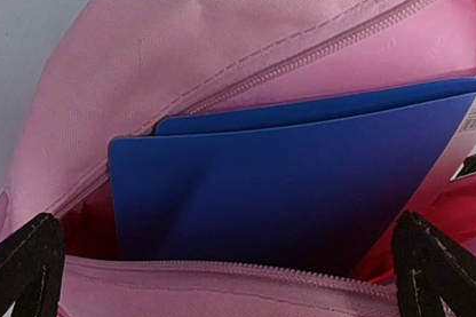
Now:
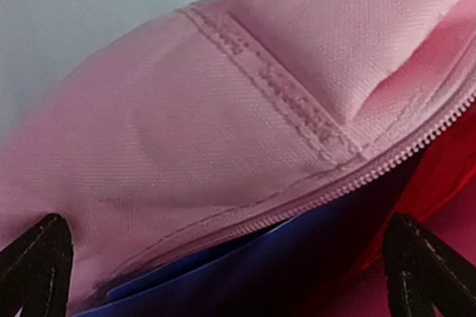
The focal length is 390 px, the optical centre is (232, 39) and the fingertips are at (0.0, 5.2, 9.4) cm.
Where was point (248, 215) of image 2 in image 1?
[308, 44]
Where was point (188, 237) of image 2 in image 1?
[247, 70]
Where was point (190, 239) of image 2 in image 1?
[248, 74]
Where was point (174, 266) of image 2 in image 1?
[220, 118]
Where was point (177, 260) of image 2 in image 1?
[224, 111]
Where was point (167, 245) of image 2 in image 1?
[224, 79]
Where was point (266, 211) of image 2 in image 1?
[324, 41]
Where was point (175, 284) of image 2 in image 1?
[219, 139]
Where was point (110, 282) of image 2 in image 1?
[161, 118]
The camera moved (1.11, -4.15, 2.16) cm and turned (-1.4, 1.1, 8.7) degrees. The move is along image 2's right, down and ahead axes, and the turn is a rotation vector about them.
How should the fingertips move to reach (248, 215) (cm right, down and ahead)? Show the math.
Match in image 1: (308, 44)
Lens distortion: large, but it has little effect on this depth
Corrected for the turn = (308, 44) rotated by (1.4, -1.1, -8.7) degrees = (299, 24)
Disparity in y = 24 - 215 = -191 px
Pixels from centre = 24 - 39 = -15 px
Depth = (focal length * move down - pixels from centre * move ahead) / disparity = (390 * (-4.15) - (-15) * 2.16) / (-191) = (-1618.5 - (-32.4)) / (-191) = -1586.1 / (-191) = 8.3 cm
Right of the camera: about 0.4 cm
Down from the camera: about 4.0 cm
Offset = (right, down, depth) - fingertips = (0.4, 4.0, 8.3) - (0.0, 5.2, 9.4) = (0.4, -1.2, -1.1) cm
Between the fingers? maybe
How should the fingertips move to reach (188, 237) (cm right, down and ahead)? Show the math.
Match in image 1: (247, 70)
Lens distortion: too large to triangulate
Depth by eye: about 8.0 cm
Right of the camera: about -1.0 cm
Down from the camera: about 4.4 cm
Offset = (right, down, depth) - fingertips = (-1.0, 4.4, 8.0) - (0.0, 5.2, 9.4) = (-1.0, -0.8, -1.4) cm
Between the fingers? maybe
